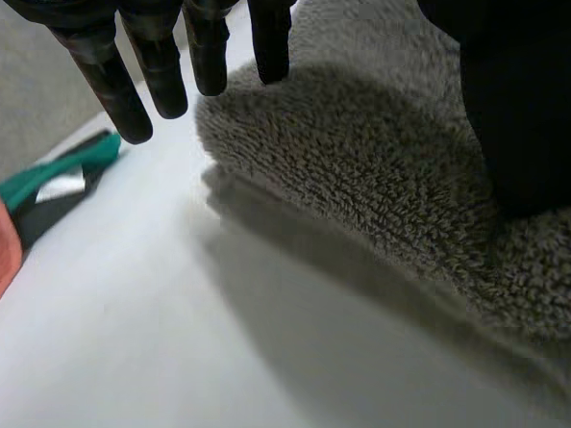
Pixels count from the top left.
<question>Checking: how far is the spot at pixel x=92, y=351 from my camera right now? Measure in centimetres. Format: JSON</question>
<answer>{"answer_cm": 19.1}</answer>
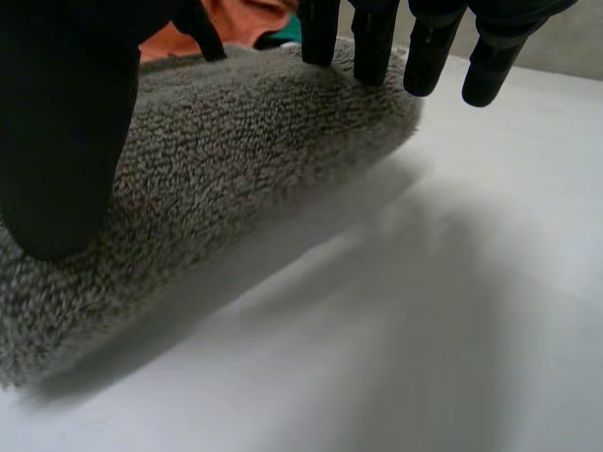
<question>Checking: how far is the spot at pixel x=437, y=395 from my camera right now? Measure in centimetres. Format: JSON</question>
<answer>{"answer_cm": 11.7}</answer>
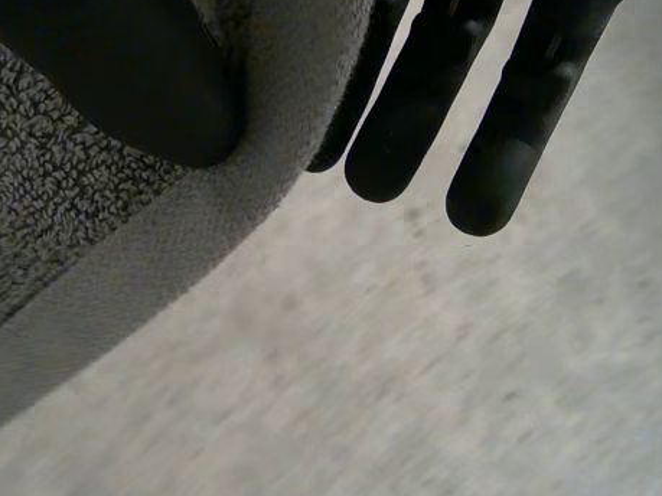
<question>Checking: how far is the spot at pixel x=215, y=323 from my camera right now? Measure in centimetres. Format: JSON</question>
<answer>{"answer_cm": 55.2}</answer>
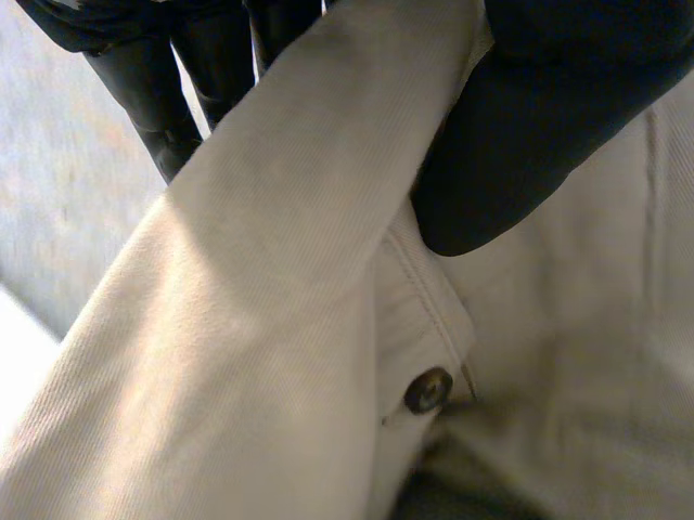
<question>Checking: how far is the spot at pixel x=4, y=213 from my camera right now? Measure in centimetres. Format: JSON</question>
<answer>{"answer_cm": 51.1}</answer>
